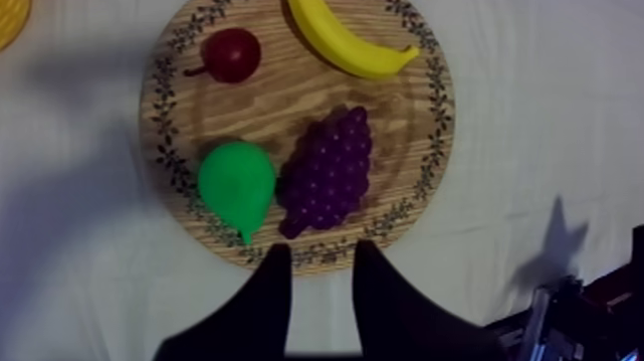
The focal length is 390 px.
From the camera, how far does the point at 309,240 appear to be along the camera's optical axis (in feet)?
1.287

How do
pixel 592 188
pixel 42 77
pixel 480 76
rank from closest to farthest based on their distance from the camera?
pixel 42 77, pixel 480 76, pixel 592 188

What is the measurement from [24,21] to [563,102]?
69.2cm

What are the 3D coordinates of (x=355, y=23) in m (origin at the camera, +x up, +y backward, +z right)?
(0.165, -0.386, 0.035)

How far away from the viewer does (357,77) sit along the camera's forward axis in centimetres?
39.5

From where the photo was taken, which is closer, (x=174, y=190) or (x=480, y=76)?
(x=174, y=190)

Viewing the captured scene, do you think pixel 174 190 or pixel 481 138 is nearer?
pixel 174 190

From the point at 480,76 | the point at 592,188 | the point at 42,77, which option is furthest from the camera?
the point at 592,188

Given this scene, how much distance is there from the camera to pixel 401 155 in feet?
1.360

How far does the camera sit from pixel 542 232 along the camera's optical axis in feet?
1.620

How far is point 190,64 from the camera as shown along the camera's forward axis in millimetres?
352

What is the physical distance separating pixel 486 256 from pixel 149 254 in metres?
0.406

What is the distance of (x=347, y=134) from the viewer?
0.369 meters

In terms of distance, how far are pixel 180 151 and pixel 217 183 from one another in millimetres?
61

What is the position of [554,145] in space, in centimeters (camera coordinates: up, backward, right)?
(5.1, -48.7, 33.4)

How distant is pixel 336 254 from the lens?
40.0 cm

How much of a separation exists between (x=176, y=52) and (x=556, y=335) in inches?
24.38

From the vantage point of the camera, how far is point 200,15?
0.344 metres

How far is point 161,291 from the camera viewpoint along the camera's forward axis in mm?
370

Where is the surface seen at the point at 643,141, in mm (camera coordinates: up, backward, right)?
(79, -568, 632)

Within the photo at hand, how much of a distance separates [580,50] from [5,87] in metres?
0.782

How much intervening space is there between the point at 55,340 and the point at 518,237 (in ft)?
1.970

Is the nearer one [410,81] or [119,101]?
[119,101]
